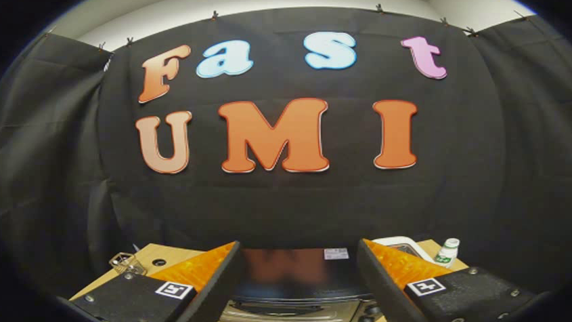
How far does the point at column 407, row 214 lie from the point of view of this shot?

78.4 cm

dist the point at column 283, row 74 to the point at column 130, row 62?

84.1 cm

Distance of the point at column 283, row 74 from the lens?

76.5 cm

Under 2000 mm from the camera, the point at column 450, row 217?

yes

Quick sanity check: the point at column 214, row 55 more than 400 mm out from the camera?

yes

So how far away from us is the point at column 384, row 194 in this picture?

78.4 cm

